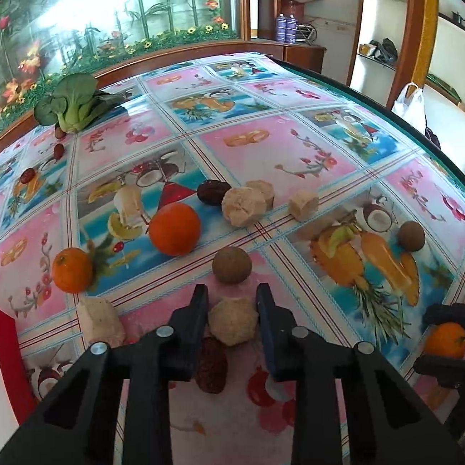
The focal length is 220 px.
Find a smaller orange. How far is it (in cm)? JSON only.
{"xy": [71, 270], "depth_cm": 11.3}
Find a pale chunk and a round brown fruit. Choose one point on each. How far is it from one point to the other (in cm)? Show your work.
Pale chunk: pixel (100, 320), depth ≈ 9.7 cm
Round brown fruit: pixel (231, 264), depth ≈ 12.0 cm
Offset in the image plane ≈ 7.6 cm
Depth offset = 12.0 − 9.7 = 2.3 cm
Total distance = √(offset in the image plane² + depth offset²) = √(7.6² + 2.3²) = 7.9 cm
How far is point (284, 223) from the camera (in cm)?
15.5
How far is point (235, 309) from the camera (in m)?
0.10
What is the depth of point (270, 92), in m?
0.30
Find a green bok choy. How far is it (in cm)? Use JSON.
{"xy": [71, 103], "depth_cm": 23.1}
